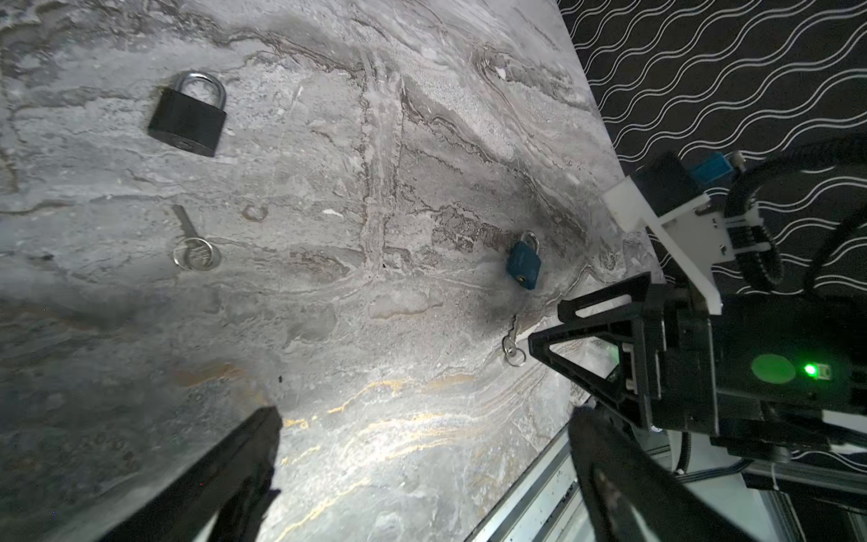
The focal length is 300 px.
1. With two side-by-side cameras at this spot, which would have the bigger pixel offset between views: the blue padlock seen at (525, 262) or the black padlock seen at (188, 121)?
the black padlock
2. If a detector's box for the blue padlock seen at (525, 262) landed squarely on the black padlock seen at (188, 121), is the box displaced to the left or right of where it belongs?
left
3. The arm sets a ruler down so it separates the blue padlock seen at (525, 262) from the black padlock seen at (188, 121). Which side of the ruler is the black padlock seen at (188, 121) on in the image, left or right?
left
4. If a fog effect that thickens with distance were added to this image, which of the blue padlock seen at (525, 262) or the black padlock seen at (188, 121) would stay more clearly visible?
the black padlock
